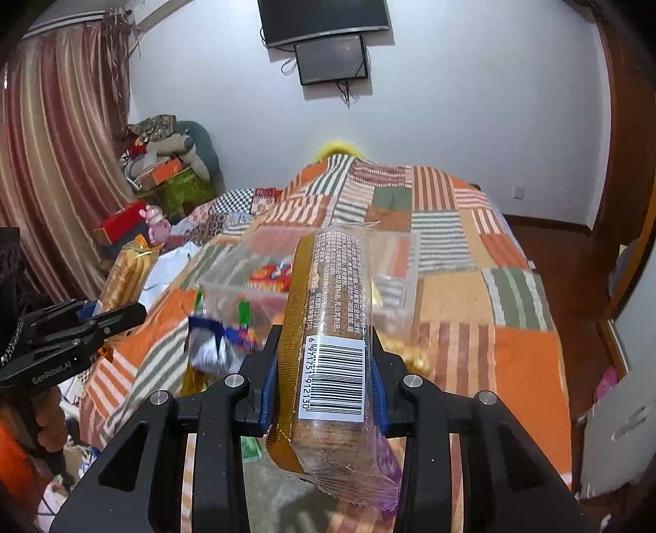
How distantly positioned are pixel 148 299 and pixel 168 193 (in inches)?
40.93

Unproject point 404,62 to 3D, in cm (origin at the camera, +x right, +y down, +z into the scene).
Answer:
(47.6, -119.7, 101.6)

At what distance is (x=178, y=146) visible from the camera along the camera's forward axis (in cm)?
140.7

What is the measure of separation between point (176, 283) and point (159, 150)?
1547 millimetres

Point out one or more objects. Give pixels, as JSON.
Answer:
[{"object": "gold-edged clear biscuit pack", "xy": [332, 312]}, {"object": "clear plastic bin", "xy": [400, 279]}]

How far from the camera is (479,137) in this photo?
1177 mm

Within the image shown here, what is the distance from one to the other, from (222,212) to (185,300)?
31.75 inches

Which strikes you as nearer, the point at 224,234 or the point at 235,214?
the point at 224,234

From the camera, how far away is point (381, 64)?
1063mm

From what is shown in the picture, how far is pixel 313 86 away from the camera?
1.236 m

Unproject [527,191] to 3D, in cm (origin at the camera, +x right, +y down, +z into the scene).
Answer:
(144.2, -56.8, 126.9)

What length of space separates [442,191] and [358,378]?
26.91 inches

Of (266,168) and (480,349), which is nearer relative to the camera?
(480,349)

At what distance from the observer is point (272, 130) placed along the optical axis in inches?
58.01

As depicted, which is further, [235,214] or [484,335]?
[235,214]

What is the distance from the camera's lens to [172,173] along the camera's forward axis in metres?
1.391

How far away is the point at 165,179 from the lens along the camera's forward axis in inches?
52.68

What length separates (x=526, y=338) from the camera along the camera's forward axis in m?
0.219
